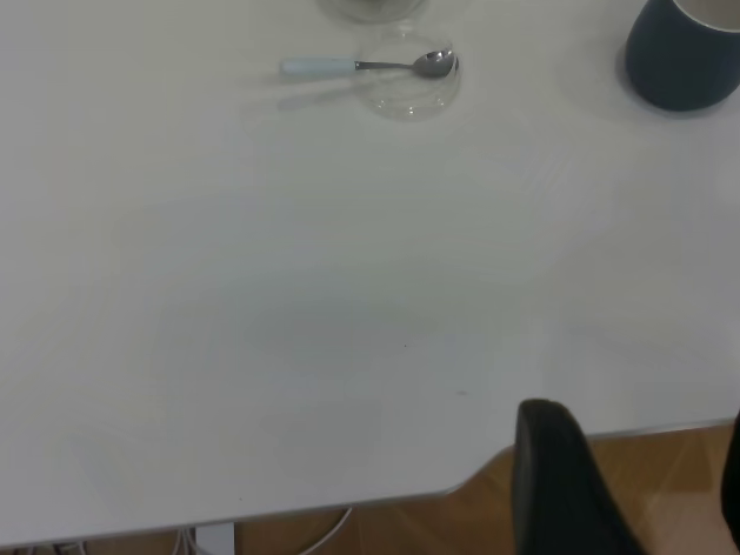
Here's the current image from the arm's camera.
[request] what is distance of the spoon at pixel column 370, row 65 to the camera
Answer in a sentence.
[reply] From the lens, the spoon at pixel column 370, row 65 is about 586mm away.
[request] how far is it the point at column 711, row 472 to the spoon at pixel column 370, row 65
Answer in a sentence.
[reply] The 3D distance between the point at column 711, row 472 and the spoon at pixel column 370, row 65 comes to 1089mm.
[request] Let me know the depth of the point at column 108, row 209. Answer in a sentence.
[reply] Looking through the camera, the point at column 108, row 209 is about 531mm away.
